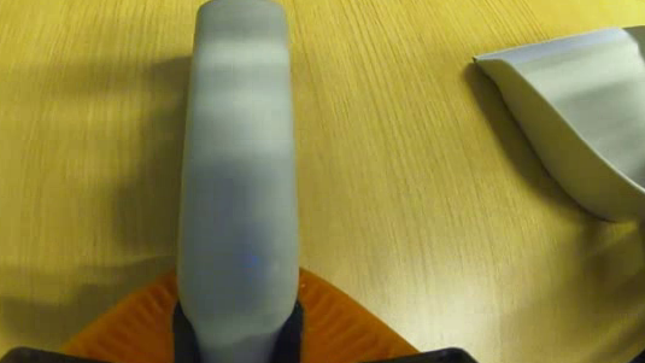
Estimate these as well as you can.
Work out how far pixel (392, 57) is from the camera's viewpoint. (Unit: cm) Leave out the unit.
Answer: 20.0
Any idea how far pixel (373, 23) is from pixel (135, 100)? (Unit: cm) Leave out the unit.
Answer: 14.2
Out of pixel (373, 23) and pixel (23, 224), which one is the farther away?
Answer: pixel (373, 23)
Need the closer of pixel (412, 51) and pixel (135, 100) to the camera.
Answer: pixel (135, 100)
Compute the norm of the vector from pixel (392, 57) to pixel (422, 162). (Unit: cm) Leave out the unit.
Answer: 6.8
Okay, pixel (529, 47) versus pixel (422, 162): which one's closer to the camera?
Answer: pixel (422, 162)
